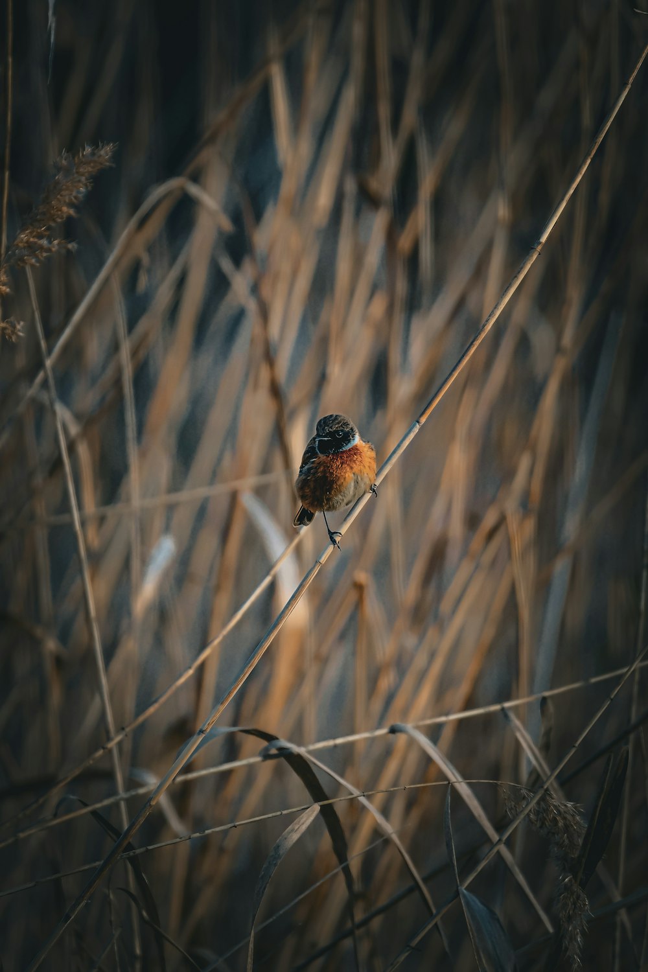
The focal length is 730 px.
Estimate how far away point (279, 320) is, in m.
0.77
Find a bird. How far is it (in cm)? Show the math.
Pixel: (334, 470)
Opposite edges: (328, 538), (350, 419)
Apparent size = sqrt((350 - 328)^2 + (538 - 419)^2) = 121 px
True size ≈ 10.5 cm
Distance = focal length * true size / apparent size = 730 * 10.5 / 121 = 63.3 cm
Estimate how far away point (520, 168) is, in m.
0.74
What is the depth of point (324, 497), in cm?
62.8
